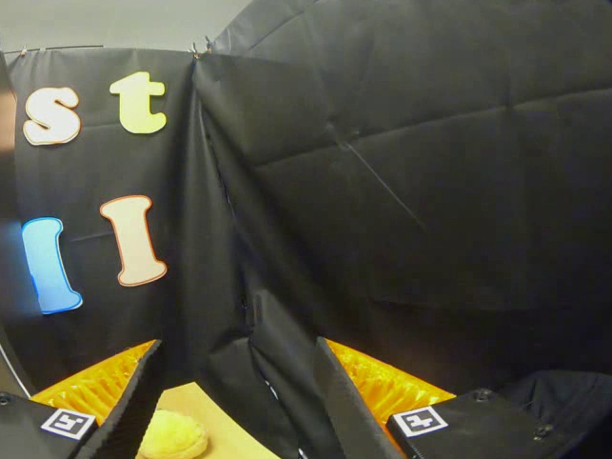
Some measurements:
Tell me whether the point at [243, 198] is closer to the camera than the point at [41, 407]. (Y/N)

N

In this picture, how far from the camera is the point at [209, 63] (centimetres)?

The depth is 93.9 centimetres.

Between the point at [229, 244] and the point at [352, 131], which is at greater depth?

The point at [229, 244], it's more distant.

How much distance separates the camera from the point at [108, 320] (centimetres)?

It's roughly 73.4 centimetres from the lens.

what depth is the point at [365, 42] at
[centimetres]

That's 48.2 centimetres.

